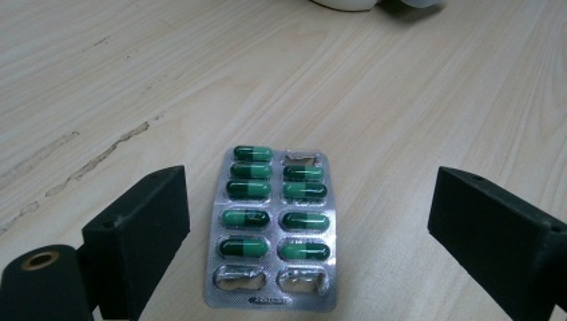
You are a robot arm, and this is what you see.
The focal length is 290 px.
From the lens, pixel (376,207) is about 6.1 in away.
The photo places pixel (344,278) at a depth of 5.3 in.
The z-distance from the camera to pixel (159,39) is 8.1 in.
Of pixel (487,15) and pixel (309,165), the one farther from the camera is pixel (487,15).
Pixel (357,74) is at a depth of 8.1 in.
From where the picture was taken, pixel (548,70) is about 8.8 in away.
